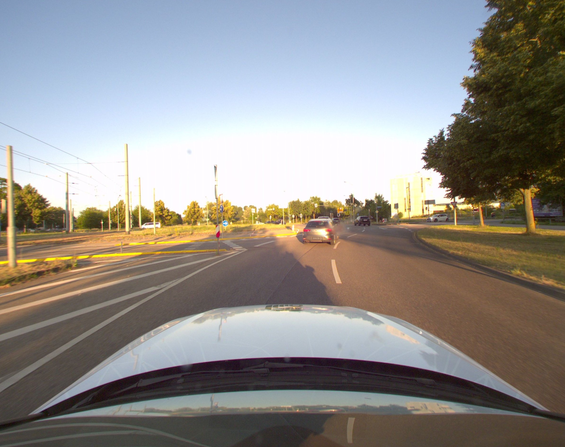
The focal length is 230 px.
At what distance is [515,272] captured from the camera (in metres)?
5.74

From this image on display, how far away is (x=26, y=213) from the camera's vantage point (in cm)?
5158

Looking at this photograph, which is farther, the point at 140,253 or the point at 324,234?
the point at 324,234

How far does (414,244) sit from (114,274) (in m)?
13.2

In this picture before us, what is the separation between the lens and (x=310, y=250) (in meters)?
10.5

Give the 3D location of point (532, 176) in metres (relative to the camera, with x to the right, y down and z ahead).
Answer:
(16.26, -3.01, 15.07)

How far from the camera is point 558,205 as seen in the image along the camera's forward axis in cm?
3039

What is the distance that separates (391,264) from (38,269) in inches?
401

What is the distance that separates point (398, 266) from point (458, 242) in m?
6.71

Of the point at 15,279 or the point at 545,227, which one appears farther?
the point at 545,227

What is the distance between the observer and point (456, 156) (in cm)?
1034

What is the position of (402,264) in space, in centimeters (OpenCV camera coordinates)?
(377, 125, 732)

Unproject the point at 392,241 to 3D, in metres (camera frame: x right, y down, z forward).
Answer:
(6.55, 1.04, 13.88)

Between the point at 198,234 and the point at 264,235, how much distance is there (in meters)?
6.11

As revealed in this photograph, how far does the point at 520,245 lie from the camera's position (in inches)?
429

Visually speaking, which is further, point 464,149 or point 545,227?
point 545,227

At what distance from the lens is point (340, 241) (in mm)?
14008

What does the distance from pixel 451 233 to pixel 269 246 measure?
14319mm

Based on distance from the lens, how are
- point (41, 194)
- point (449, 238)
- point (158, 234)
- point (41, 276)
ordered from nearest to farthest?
point (41, 276) < point (449, 238) < point (158, 234) < point (41, 194)

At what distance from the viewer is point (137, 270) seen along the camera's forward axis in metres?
6.80

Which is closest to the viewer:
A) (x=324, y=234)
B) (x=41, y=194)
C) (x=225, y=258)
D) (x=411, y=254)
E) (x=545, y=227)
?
(x=225, y=258)

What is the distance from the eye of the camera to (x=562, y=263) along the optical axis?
676 centimetres

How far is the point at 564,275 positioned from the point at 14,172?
14.5 m
